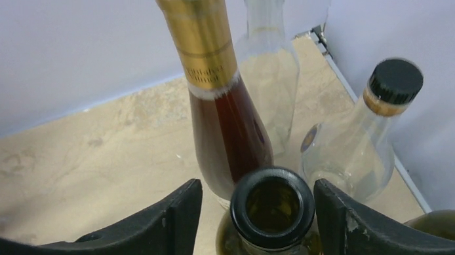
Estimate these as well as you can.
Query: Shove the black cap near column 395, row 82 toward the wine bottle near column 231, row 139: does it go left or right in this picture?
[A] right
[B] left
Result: [B]
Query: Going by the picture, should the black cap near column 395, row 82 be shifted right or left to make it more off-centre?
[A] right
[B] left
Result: [A]
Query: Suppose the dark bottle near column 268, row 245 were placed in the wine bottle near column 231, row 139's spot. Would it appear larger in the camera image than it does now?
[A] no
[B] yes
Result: [A]
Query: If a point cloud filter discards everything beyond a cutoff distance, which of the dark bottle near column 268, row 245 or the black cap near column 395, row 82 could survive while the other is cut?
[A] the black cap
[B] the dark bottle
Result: [B]
